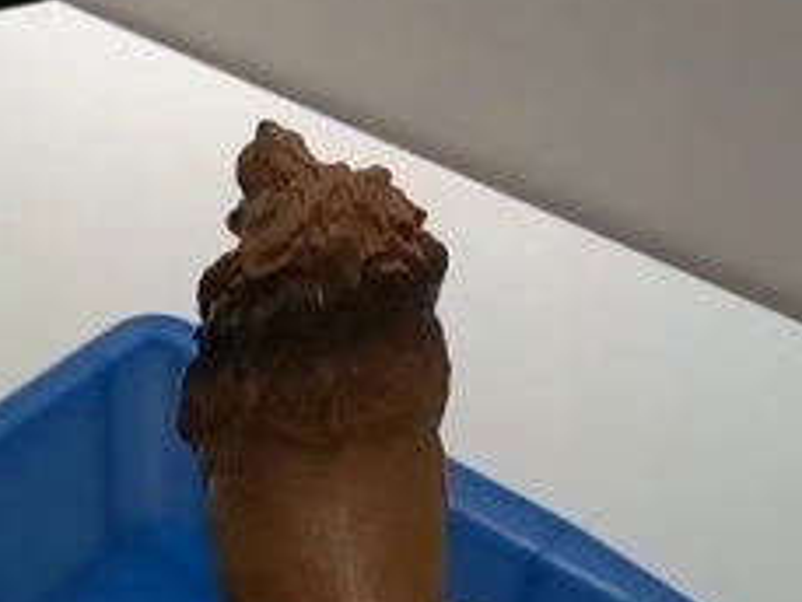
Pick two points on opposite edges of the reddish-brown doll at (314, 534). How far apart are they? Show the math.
True size ~ 2.8 cm
Edge pixels: (213, 533), (444, 537)
Size in the image = sqrt((444 - 213)**2 + (537 - 533)**2) = 231 px
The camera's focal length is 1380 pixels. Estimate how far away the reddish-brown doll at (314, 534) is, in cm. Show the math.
Distance = focal length * true size / size in the image = 1380 * 2.8 / 231 = 16.7 cm
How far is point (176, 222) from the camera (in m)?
0.521
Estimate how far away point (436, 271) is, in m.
0.168
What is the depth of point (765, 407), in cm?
46.2
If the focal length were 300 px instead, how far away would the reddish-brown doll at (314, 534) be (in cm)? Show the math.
Distance = focal length * true size / size in the image = 300 * 2.8 / 231 = 3.6 cm
